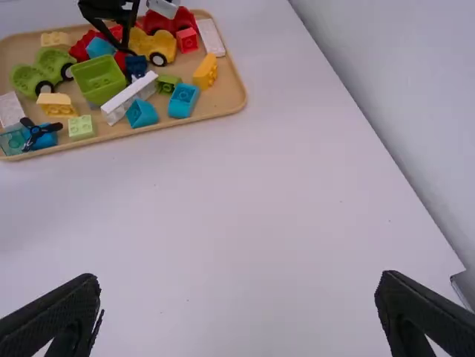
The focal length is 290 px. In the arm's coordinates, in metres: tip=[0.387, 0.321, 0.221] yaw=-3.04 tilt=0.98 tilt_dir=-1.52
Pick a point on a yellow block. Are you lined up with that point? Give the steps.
Yellow block: pixel (205, 74)
Spot straight below the gripper: (225, 331)
Error right in the image ≈ -0.039 m
Error up in the image ≈ 0.355 m
Image right, in the arm's axes = (cos(yaw), sin(yaw)) = (cos(-3.04), sin(-3.04)) = (-0.995, -0.101)
Image up, in the arm's axes = (-sin(yaw), cos(yaw)) = (0.101, -0.995)
Move = error right × image right + error up × image up = -0.039 × (-0.995, -0.101) + 0.355 × (0.101, -0.995) = (0.075, -0.349) m
New position = tip + move = (0.387, 0.321) + (0.075, -0.349) = (0.462, -0.028) m
Length of the move = √(0.075² + (-0.349)²) = 0.357 m
Lined up (within 0.02 m)? 0.357 ≥ 0.02, so no
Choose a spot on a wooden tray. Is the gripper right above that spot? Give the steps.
Wooden tray: pixel (226, 97)
Spot straight below the gripper: (225, 331)
Error right in the image ≈ -0.005 m
Error up in the image ≈ 0.340 m
Image right, in the arm's axes = (cos(yaw), sin(yaw)) = (cos(-3.04), sin(-3.04)) = (-0.995, -0.101)
Image up, in the arm's axes = (-sin(yaw), cos(yaw)) = (0.101, -0.995)
Move = error right × image right + error up × image up = -0.005 × (-0.995, -0.101) + 0.340 × (0.101, -0.995) = (0.039, -0.338) m
New position = tip + move = (0.387, 0.321) + (0.039, -0.338) = (0.426, -0.017) m
Length of the move = √(0.039² + (-0.338)²) = 0.340 m
Lined up (within 0.02 m)? 0.340 ≥ 0.02, so no
